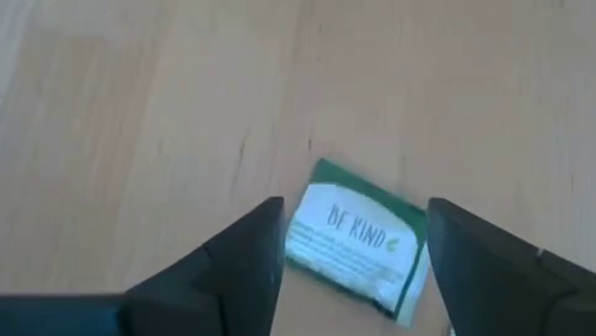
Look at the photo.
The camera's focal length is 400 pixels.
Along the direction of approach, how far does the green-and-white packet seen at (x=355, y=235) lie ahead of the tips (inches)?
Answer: 1.0
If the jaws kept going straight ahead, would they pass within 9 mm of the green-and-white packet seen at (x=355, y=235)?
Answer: No
